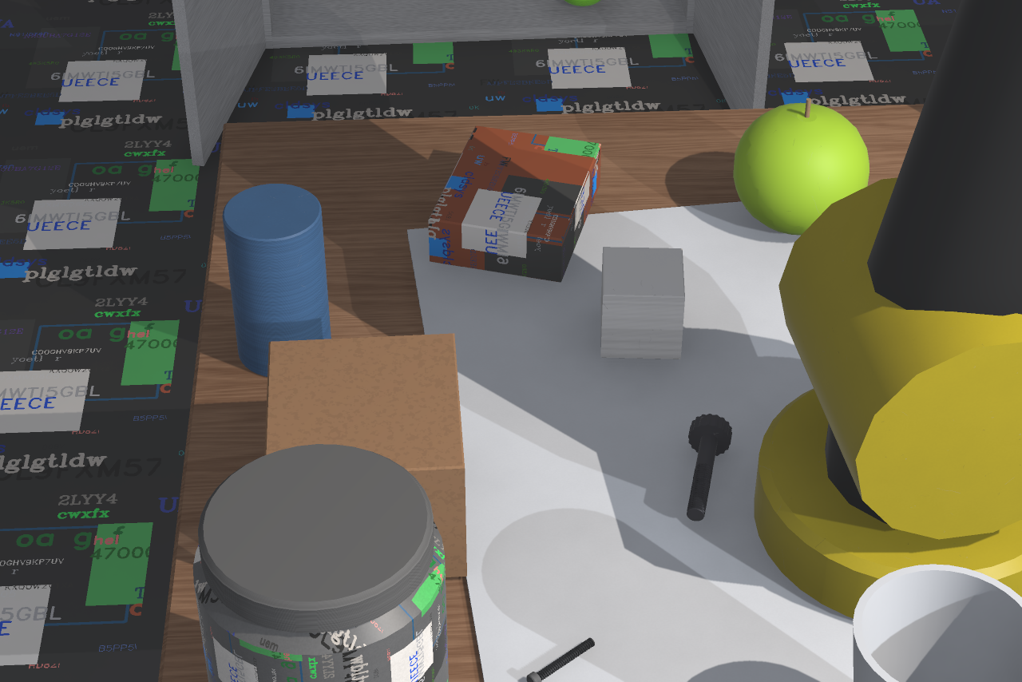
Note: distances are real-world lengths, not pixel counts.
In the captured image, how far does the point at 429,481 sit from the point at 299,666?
149mm

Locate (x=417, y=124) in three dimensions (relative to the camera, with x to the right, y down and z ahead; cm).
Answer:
(-5.2, -12.2, 110.5)

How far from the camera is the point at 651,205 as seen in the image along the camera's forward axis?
1.044 metres

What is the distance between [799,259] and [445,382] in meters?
0.157

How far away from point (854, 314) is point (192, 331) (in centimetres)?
138.1

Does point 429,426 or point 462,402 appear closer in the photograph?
point 429,426

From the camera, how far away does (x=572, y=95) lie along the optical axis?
242.1cm

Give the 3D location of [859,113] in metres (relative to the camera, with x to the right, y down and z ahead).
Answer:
(0.198, -0.129, 1.114)

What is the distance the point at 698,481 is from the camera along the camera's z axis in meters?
0.858

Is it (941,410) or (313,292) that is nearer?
(941,410)

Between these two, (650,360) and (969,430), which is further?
(650,360)

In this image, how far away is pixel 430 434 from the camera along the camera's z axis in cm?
80.5

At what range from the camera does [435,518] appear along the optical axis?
2.649 feet

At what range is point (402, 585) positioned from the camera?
66.1 cm

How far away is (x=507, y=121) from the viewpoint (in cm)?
110.7

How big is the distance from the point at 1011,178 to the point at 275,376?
0.318 m

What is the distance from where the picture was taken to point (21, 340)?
2.053 meters
